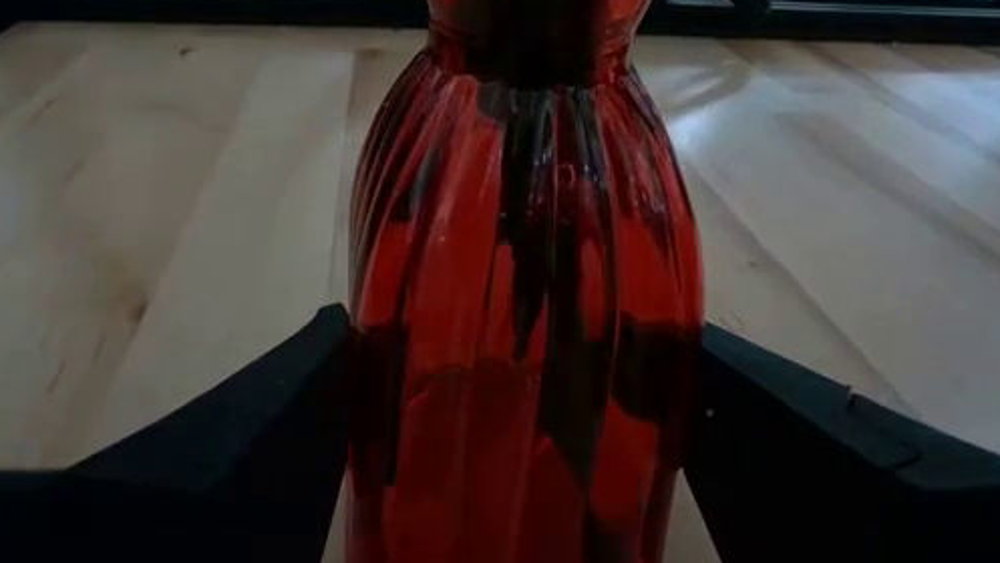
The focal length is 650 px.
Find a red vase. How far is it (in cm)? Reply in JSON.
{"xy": [528, 294], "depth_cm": 8.1}
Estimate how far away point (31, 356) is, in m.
0.14
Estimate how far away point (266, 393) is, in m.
0.07
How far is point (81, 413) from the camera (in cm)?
13.3
